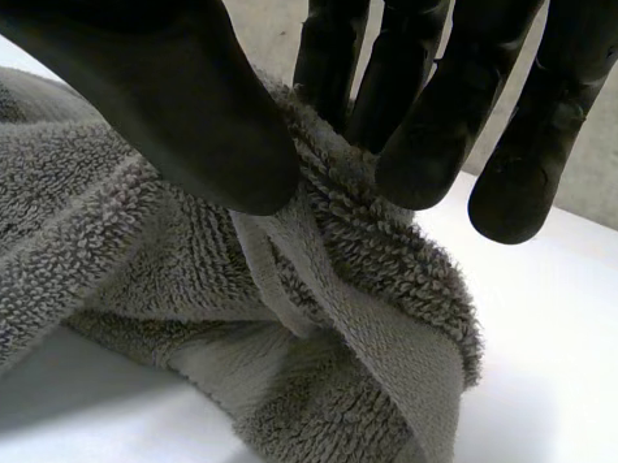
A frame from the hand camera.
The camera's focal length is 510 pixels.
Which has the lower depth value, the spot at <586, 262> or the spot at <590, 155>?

The spot at <586, 262>

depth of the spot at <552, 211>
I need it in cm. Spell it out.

Fifty-nine centimetres

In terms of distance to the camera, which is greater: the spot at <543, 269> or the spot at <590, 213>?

The spot at <590, 213>

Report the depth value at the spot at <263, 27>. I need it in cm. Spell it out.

Eighty-one centimetres

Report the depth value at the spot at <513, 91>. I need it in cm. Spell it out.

Sixty-one centimetres

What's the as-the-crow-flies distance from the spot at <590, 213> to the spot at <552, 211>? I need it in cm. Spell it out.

Six centimetres

